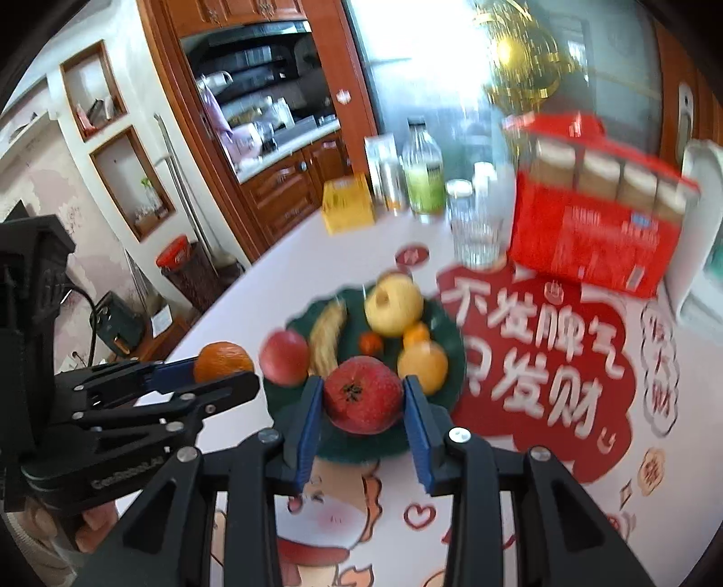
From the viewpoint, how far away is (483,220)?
1.186ft

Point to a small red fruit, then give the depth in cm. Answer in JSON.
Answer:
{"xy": [363, 400], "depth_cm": 10.3}

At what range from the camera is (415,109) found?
45.6 centimetres

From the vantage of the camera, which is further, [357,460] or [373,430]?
[357,460]

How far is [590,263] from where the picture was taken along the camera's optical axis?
29.3 cm

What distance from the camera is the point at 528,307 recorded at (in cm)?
33.4

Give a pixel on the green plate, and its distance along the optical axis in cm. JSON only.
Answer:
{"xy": [452, 334], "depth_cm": 30.8}

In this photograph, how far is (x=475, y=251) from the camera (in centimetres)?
39.2

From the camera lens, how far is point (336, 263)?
19.11 inches

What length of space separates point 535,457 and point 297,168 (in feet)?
5.31

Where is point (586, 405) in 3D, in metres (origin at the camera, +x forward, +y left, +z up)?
(0.226, -0.256, -0.109)

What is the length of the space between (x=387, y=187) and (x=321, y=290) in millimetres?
260

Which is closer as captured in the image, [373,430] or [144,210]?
[373,430]

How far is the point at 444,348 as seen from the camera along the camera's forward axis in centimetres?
30.6

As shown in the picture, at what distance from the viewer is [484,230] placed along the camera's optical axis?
0.37m

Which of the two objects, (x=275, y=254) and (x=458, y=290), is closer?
(x=458, y=290)

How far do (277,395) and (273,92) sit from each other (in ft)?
7.05

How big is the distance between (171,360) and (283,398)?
290 millimetres

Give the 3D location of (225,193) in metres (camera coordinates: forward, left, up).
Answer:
(1.021, 0.599, 0.513)
